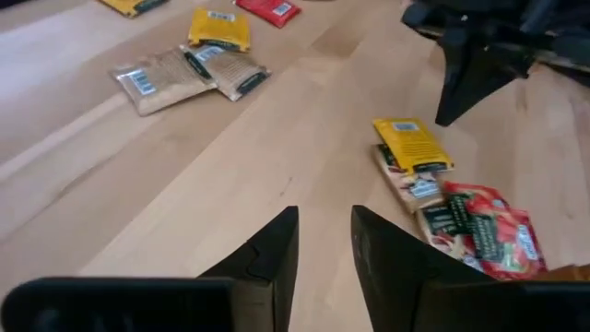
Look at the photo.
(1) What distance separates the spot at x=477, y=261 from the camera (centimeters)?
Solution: about 24.6 centimeters
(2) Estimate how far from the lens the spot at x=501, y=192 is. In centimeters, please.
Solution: about 31.1 centimeters
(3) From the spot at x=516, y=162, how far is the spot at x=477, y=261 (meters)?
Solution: about 0.170 meters
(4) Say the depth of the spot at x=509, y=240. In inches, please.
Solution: about 10.3 inches
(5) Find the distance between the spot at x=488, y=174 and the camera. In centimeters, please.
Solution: about 32.1 centimeters
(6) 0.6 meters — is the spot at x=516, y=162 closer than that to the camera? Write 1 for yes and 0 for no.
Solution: 1
